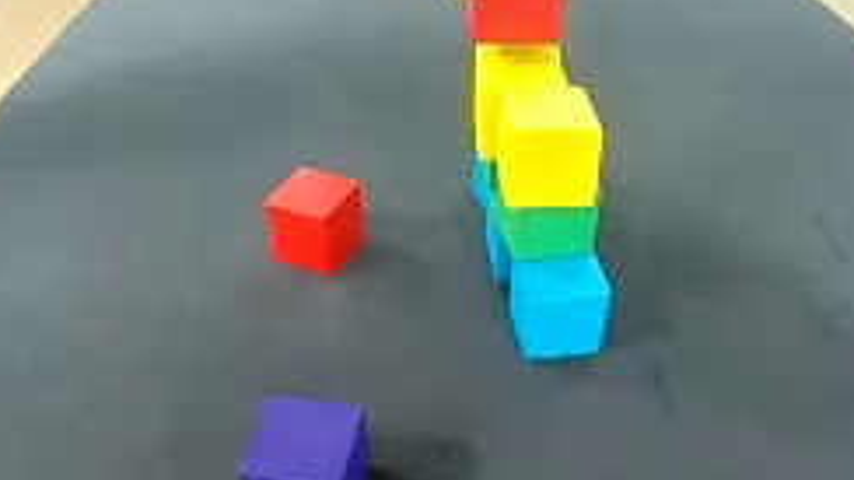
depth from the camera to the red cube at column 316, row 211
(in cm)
approx. 29.0 centimeters
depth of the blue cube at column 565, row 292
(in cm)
approx. 25.6 centimeters
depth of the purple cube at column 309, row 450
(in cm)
approx. 20.2 centimeters
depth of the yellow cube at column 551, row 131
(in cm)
approx. 22.5 centimeters
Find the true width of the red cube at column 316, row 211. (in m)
approx. 0.039 meters
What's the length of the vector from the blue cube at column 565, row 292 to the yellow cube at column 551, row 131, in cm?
approx. 6.0 centimeters
